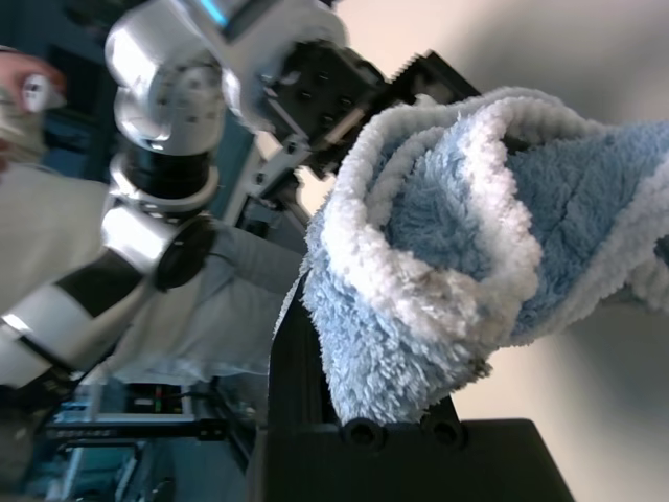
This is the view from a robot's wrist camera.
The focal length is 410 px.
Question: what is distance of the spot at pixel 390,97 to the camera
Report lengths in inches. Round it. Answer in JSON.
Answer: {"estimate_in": 7}

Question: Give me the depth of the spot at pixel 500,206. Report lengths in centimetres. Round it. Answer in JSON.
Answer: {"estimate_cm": 7}

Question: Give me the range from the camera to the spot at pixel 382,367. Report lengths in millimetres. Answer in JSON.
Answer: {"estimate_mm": 74}

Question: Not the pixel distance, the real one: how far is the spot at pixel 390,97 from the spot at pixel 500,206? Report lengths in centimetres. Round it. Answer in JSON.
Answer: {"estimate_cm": 13}

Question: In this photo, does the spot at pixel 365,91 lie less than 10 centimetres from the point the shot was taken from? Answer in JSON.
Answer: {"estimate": false}

